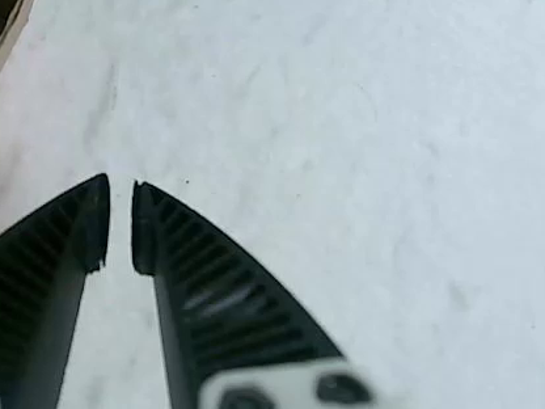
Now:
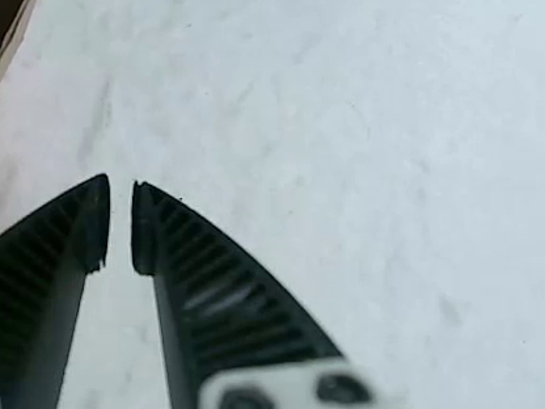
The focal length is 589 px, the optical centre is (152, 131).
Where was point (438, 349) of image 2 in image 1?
[446, 334]
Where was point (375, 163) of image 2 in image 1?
[384, 146]
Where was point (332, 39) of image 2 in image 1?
[341, 21]
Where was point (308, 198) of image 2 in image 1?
[316, 182]
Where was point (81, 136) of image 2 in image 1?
[87, 119]
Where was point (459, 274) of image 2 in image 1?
[468, 259]
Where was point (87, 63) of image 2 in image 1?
[92, 45]
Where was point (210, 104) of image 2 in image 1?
[217, 86]
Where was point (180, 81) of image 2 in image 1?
[187, 63]
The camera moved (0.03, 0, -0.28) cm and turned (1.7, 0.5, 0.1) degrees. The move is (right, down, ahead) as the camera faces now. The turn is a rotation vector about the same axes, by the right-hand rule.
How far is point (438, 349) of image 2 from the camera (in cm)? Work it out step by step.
Same point in image 1: (446, 334)
Lens distortion: small
Corrected for the turn = (446, 334) rotated by (-1.7, -0.5, -0.1) degrees = (443, 352)
Parallax in x = 443 − 438 = 5 px, too small to triangulate
Depth by eye ≈ 21.6 cm
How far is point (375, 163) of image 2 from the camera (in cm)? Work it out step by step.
Same point in image 1: (384, 146)
Lens distortion: small
Corrected for the turn = (384, 146) rotated by (-1.7, -0.5, -0.1) degrees = (378, 163)
Parallax in x = 378 − 375 = 3 px, too small to triangulate
Depth by eye ≈ 25.1 cm
